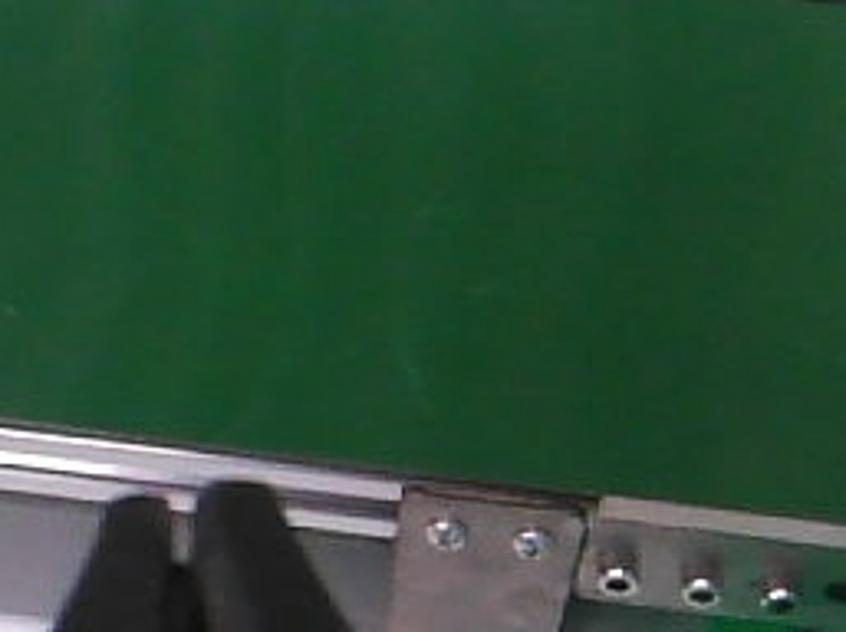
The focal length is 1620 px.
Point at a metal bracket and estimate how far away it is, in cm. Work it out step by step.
Location: (485, 564)
Edge pixels: (394, 580), (564, 599)
Apparent size = √((564 - 394)² + (599 - 580)²) = 171 px
Actual size ≈ 3.2 cm
Depth = focal length · actual size / apparent size = 1620 · 3.2 / 171 = 30.3 cm
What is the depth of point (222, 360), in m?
0.31
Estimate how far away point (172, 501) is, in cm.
28.4
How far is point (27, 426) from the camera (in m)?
0.30
